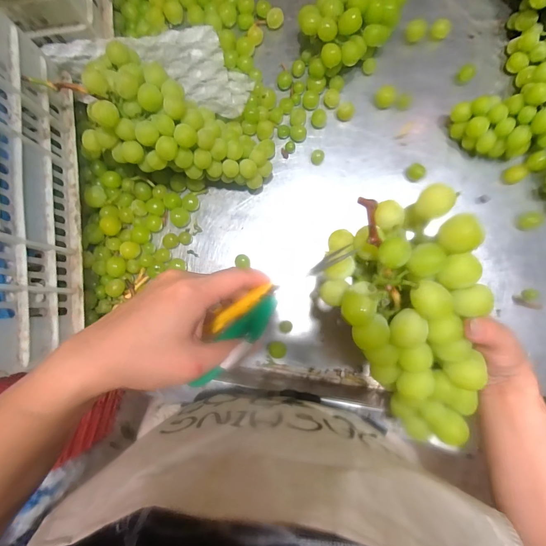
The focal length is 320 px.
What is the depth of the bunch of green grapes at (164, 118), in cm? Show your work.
Edges: (49, 82), (255, 190)
Physical size: about 30.4 cm
Size in the image = sqrt((255 - 49)^2 + (190 - 82)^2) = 233 px
Distance from the camera = focal length * physical size / size in the image = 320 * 30.4 / 233 = 41.8 cm
